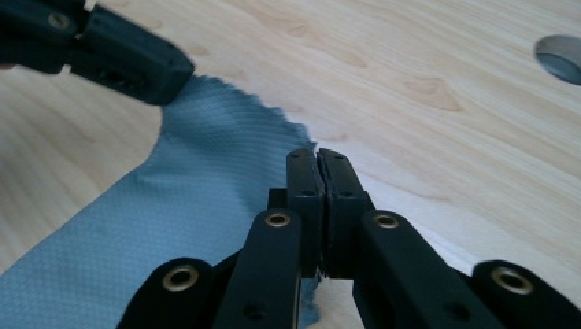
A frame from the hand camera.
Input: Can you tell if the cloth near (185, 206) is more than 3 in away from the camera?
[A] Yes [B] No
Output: [A]
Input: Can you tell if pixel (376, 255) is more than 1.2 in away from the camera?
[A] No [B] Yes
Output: [B]
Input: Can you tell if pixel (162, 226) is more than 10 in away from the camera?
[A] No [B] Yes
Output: [A]
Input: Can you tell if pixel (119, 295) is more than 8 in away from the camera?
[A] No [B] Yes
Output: [A]
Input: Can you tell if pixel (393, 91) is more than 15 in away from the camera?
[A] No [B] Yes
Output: [A]
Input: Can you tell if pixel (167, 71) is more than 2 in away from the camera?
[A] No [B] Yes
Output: [B]
